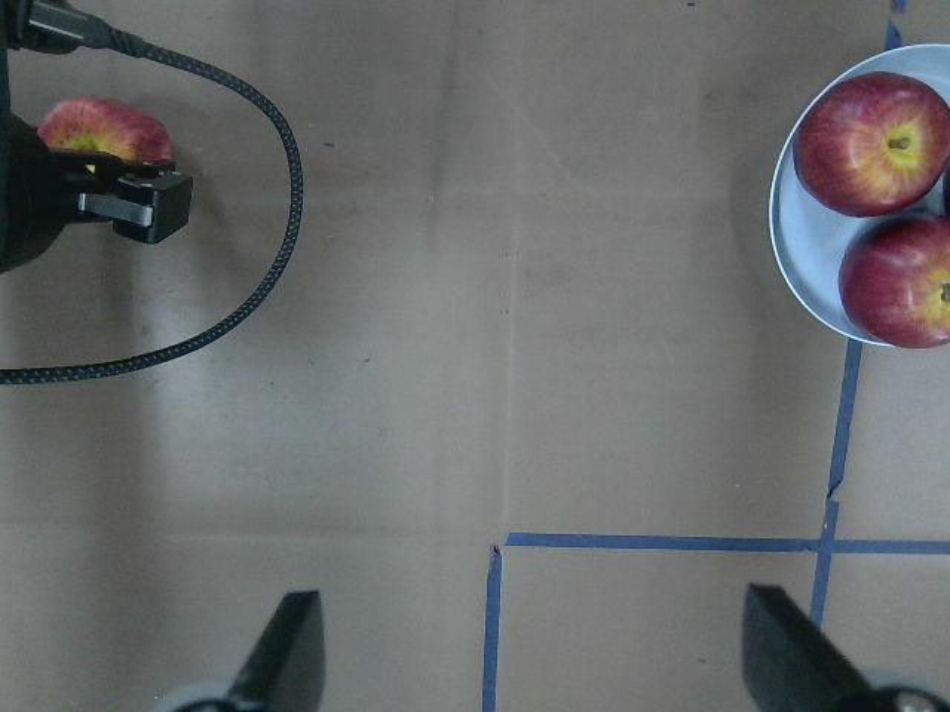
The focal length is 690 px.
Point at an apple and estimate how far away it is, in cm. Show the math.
Pixel: (872, 141)
Edge pixels: (871, 73), (871, 215)
Span in pixels = 215 - 73 = 142 px
True span ~ 7.7 cm
Depth = focal length * true span / span in pixels = 690 * 7.7 / 142 = 37.4 cm
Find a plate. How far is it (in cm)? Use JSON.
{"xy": [812, 236], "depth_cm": 44.0}
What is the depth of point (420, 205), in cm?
44.3
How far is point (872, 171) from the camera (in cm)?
36.9
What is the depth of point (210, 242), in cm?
44.8
